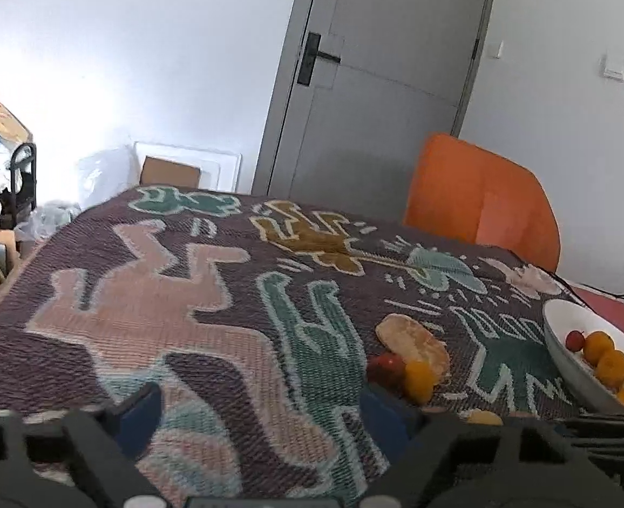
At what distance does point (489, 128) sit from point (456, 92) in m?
0.271

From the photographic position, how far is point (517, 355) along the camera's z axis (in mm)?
330

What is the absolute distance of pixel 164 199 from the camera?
1.444 ft

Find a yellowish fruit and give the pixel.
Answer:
(484, 417)

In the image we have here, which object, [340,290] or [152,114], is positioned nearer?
[340,290]

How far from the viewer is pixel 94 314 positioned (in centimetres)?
22.8

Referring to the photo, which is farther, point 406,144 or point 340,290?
point 406,144

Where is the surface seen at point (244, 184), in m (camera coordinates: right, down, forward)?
(-0.290, -0.308, 1.722)

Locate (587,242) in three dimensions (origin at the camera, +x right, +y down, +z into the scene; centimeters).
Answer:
(86.4, -5.9, 103.7)

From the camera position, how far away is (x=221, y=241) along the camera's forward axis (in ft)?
1.237

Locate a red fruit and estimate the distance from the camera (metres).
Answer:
[575, 338], 0.369 metres

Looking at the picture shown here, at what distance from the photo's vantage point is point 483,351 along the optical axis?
0.326 metres

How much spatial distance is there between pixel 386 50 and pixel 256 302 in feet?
5.325

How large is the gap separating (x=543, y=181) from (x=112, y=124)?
1.696 metres

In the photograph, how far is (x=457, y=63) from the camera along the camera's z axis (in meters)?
1.650

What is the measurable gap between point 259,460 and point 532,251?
927 mm

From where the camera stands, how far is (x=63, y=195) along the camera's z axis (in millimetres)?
1535

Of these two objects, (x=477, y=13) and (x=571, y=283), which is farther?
(x=477, y=13)

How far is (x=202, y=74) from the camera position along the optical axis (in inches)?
58.58
